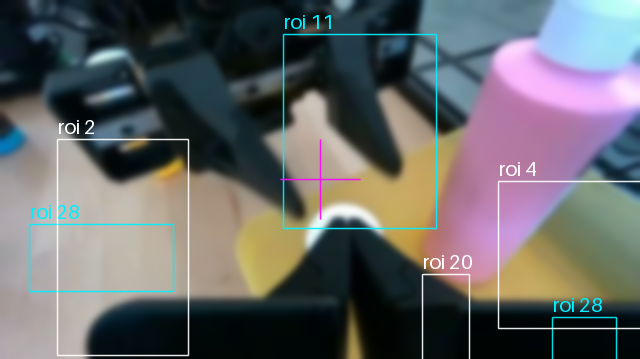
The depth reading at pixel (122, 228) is 23.9 cm.
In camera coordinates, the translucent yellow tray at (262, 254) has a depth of 15.8 cm.
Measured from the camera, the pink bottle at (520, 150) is 12.0 cm away.
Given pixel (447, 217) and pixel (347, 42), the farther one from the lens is pixel (447, 217).
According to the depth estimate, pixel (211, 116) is 13.0 cm from the camera.
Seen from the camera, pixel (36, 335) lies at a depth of 19.1 cm.
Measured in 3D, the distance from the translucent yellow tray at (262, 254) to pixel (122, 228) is 14.4 cm.
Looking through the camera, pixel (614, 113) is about 10.1 cm away.
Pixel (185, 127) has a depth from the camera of 14.5 cm.
